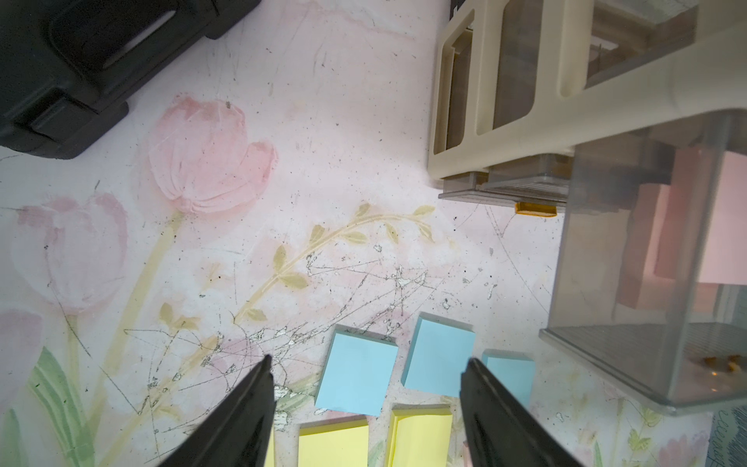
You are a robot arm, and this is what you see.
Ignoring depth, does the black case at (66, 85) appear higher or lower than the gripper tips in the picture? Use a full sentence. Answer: In the picture, the black case at (66, 85) appears higher than the gripper tips.
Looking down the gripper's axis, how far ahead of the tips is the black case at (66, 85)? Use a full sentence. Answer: The remaining forward travel before the fingers are even with the black case at (66, 85) is 13.9 centimeters.
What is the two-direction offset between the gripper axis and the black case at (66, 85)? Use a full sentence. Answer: For the TCP to aim directly at the black case at (66, 85), the required in-plane correction is 20.7 centimeters to the left and 8.9 centimeters up.
